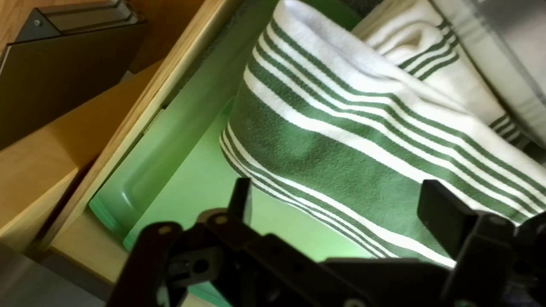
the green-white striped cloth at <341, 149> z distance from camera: 0.279 metres
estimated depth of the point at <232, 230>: 0.108 metres
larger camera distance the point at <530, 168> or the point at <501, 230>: the point at <530, 168>
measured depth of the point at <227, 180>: 0.373 metres
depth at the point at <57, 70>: 0.578 metres
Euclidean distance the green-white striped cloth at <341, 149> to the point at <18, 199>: 0.306 metres
